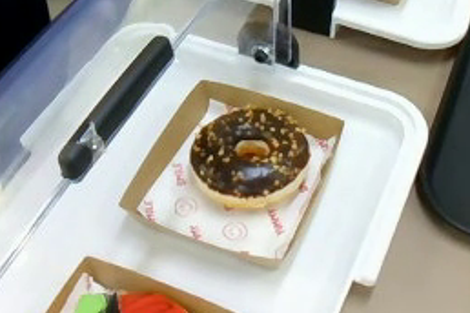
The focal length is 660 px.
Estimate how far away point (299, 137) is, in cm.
52.2
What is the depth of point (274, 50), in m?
0.55
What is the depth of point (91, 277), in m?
0.44
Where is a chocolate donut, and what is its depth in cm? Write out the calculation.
Location: (250, 153)
Edge pixels: (190, 158), (308, 158)
Span in the image = 308 − 190 = 118 px
Physical span ≈ 9.2 cm
Depth = focal length × physical span / span in the image = 660 × 9.2 / 118 = 51.5 cm
